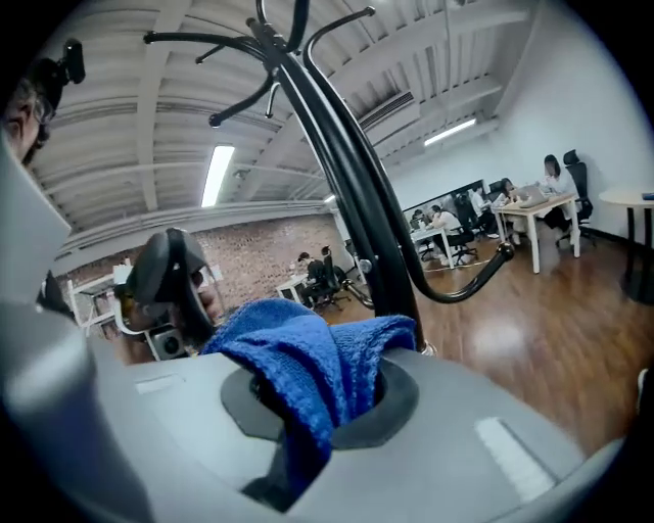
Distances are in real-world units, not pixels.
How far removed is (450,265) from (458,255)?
0.271m

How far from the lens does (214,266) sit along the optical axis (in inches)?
106.14

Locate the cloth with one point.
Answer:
(296, 358)

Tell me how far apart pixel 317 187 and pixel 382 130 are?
2.164m

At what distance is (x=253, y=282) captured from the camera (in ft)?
10.640

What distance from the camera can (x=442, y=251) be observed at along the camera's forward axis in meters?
2.831

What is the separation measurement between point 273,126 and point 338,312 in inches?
134.40

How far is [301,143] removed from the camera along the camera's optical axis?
8.005 ft

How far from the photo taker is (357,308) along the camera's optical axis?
2824 mm

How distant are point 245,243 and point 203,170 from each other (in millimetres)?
1784

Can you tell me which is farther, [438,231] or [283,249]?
[283,249]

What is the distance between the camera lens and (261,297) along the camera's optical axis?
128.95 inches

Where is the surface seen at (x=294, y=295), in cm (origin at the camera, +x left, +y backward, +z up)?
(62.9, -322.9, -82.3)

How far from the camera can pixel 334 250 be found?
569.2 cm

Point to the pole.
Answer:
(359, 204)

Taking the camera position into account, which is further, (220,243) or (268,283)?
(268,283)

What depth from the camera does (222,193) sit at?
2.834 m

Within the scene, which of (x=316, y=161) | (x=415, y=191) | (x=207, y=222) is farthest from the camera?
(x=415, y=191)

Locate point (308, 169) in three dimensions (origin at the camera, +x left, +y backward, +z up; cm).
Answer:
(38.6, -342.8, 214.9)
